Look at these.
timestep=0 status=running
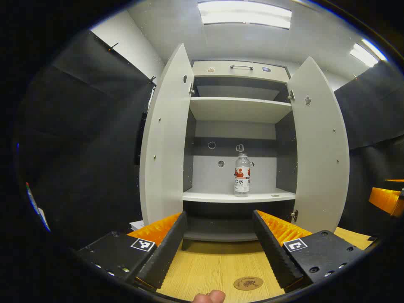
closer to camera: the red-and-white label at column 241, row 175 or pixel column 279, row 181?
The red-and-white label at column 241, row 175
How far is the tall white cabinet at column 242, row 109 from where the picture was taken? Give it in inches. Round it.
Roughly 22 inches
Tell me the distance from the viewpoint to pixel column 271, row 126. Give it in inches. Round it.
Roughly 27 inches
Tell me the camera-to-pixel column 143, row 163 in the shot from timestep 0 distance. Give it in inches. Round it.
Roughly 9 inches
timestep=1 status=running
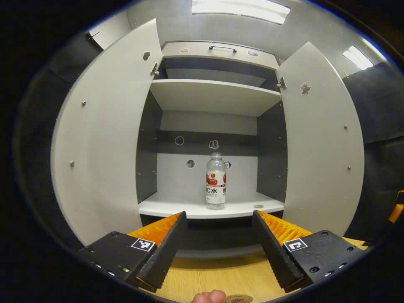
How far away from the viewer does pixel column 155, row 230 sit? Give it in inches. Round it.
Roughly 4 inches
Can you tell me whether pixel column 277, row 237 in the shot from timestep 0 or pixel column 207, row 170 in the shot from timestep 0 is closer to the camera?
Pixel column 277, row 237 in the shot from timestep 0
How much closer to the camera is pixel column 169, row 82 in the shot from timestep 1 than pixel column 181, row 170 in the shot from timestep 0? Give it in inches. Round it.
4 inches
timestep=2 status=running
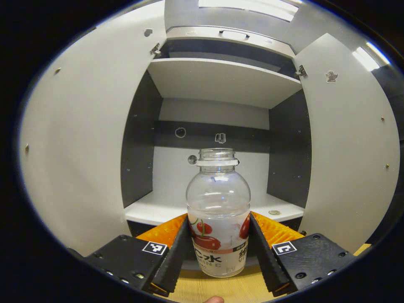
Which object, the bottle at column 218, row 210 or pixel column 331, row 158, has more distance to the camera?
Pixel column 331, row 158
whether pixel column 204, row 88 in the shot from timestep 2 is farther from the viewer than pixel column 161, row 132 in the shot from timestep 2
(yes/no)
No
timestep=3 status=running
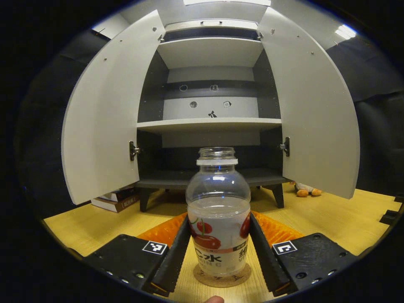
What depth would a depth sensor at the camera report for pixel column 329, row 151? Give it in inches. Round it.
Roughly 6 inches
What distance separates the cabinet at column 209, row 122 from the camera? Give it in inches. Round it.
Roughly 14 inches
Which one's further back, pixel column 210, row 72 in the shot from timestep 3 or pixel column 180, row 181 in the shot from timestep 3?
Pixel column 210, row 72 in the shot from timestep 3
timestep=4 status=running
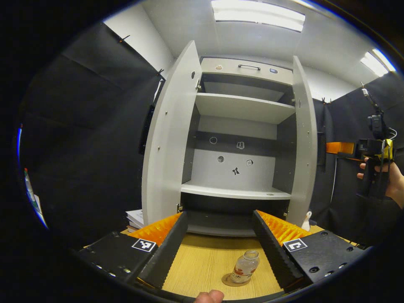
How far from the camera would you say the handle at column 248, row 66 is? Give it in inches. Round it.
Roughly 20 inches
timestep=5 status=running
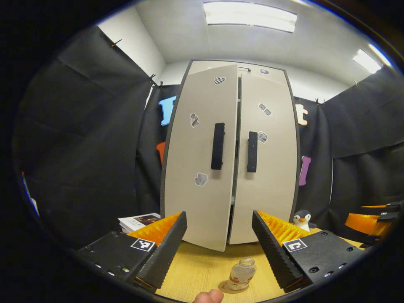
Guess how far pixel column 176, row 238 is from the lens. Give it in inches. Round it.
Roughly 4 inches
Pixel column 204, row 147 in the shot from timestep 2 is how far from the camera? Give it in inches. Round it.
Roughly 19 inches
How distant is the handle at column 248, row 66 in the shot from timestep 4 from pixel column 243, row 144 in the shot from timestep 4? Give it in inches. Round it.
Roughly 19 inches
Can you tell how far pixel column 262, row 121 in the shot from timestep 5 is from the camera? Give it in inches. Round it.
Roughly 16 inches
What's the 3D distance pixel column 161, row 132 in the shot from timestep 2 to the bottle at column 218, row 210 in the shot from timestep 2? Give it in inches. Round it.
Roughly 18 inches
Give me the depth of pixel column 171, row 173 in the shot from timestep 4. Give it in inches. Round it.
Roughly 15 inches
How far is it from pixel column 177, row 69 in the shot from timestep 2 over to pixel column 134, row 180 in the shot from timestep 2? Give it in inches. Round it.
Roughly 14 inches
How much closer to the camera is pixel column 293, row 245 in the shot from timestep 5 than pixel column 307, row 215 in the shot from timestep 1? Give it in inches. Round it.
7 inches
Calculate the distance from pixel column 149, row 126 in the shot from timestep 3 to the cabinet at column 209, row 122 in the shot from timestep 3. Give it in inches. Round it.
Roughly 7 inches
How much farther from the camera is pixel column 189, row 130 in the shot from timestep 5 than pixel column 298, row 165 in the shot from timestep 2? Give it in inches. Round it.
5 inches
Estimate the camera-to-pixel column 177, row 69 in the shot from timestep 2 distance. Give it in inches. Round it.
Roughly 12 inches
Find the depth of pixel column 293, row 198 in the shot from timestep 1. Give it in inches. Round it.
Roughly 12 inches
